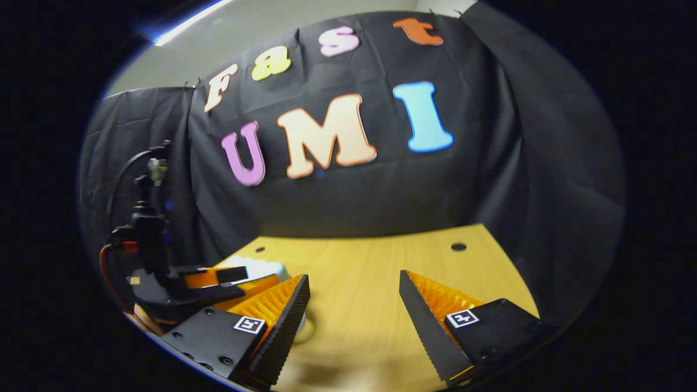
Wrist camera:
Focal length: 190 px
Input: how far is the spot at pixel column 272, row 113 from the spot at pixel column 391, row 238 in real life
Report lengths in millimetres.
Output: About 803 mm.
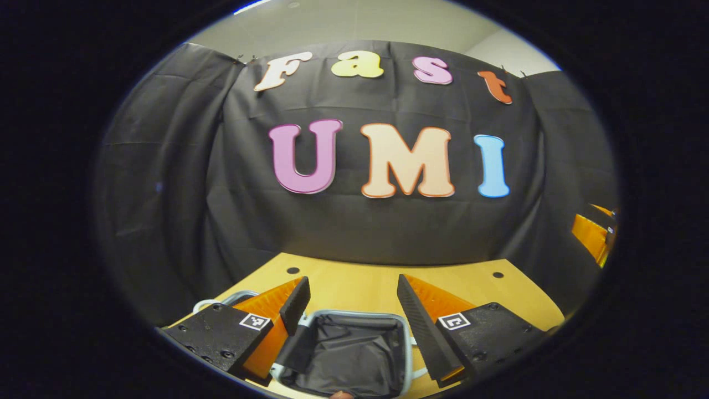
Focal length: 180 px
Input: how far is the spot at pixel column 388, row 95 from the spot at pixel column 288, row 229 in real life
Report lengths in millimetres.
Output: About 745 mm.
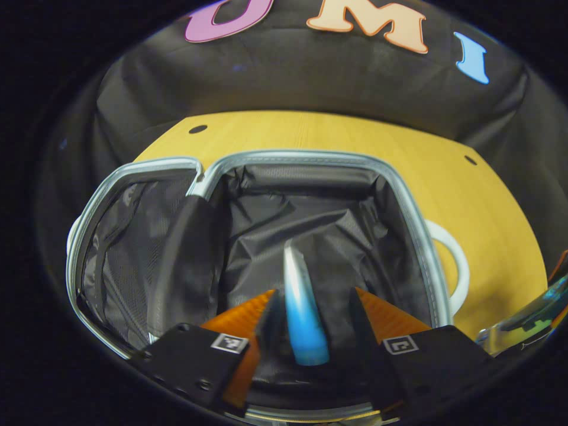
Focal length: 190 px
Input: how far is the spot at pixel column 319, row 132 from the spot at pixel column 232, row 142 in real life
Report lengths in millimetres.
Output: About 199 mm.
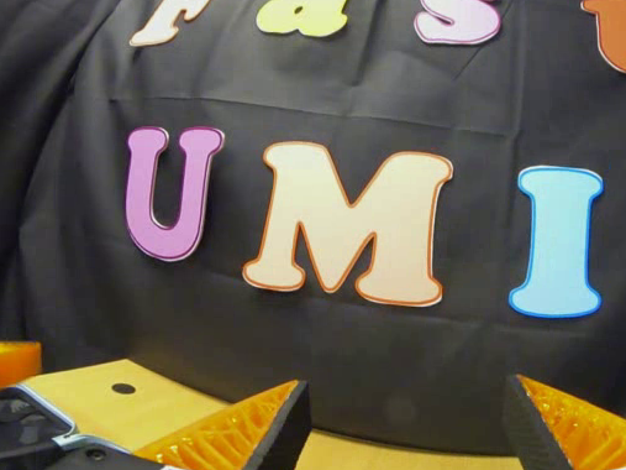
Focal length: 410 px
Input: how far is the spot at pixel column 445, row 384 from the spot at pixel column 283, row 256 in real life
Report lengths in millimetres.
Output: About 401 mm.
